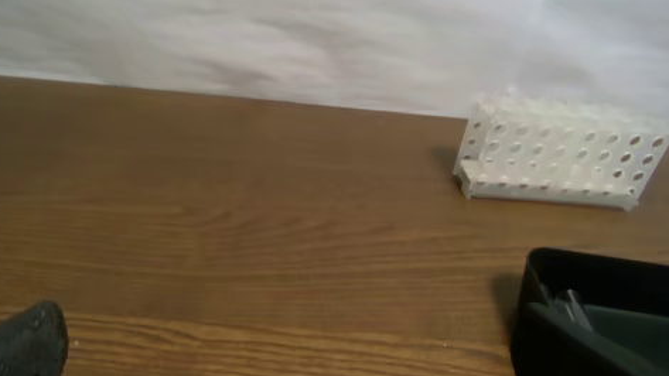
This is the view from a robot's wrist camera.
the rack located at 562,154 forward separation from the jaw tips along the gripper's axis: 35cm.
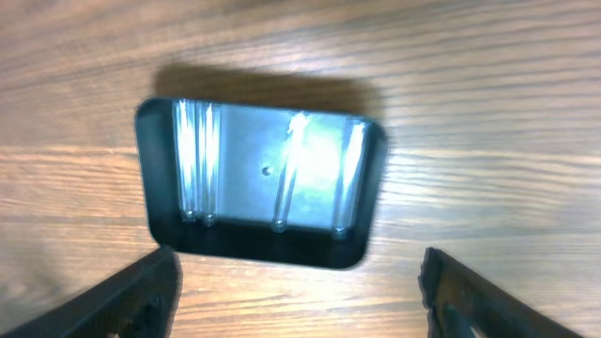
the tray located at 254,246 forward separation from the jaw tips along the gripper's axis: 13cm.
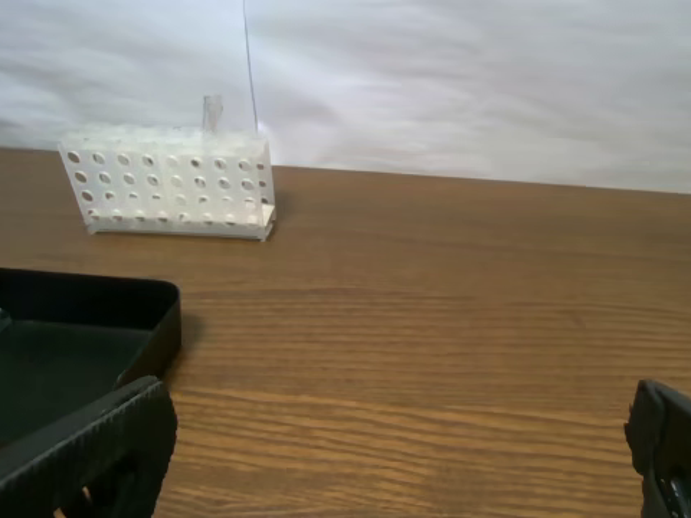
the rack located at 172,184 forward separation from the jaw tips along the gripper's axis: 35cm.
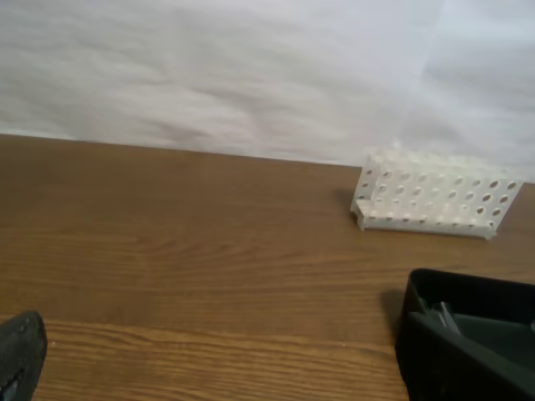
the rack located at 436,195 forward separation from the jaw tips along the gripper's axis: 35cm.
